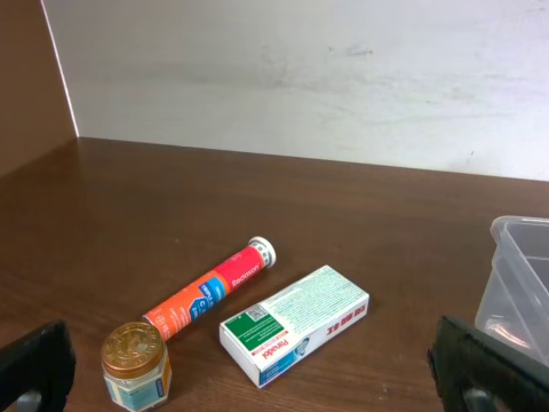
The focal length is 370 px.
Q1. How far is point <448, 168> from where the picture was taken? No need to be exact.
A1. 0.59 m

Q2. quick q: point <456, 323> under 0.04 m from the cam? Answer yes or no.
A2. no

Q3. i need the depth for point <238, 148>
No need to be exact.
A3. 0.66 m

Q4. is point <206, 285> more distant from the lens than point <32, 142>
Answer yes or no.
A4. no

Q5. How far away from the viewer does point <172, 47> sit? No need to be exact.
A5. 0.60 m

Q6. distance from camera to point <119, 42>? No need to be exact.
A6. 0.62 m

